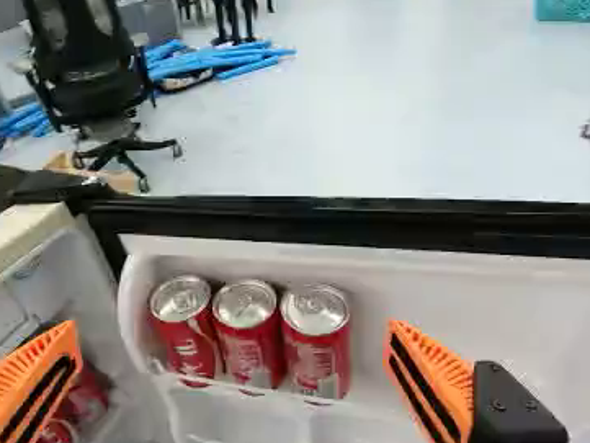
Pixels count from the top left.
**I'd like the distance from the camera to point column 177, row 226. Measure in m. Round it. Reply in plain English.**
From the lens, point column 177, row 226 is about 0.3 m away.

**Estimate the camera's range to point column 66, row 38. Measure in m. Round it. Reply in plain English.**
In this image, the depth of point column 66, row 38 is roughly 1.6 m.

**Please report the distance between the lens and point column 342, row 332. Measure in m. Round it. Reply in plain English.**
Point column 342, row 332 appears at a camera distance of 0.3 m.

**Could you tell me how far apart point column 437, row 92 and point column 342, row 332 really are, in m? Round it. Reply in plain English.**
Between point column 437, row 92 and point column 342, row 332, the distance is 2.6 m.

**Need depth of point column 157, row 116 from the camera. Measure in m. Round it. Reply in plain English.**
In camera coordinates, point column 157, row 116 has a depth of 2.7 m.

